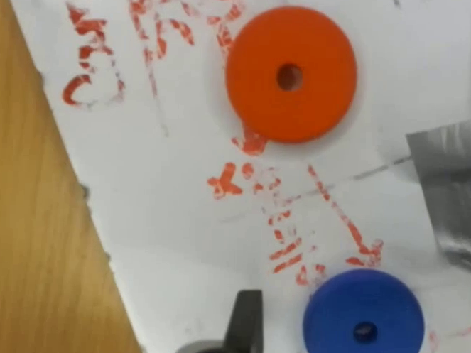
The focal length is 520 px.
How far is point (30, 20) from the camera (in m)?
0.152
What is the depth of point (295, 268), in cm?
16.8
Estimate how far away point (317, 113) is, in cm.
14.6
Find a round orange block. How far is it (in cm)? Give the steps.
Position in the image: (292, 62)
Opposite edges: (290, 6), (290, 142)
Size in the image = 142 - 6 = 136 px
Actual size ≈ 3.6 cm
Distance = focal length * actual size / size in the image = 520 * 3.6 / 136 = 13.8 cm
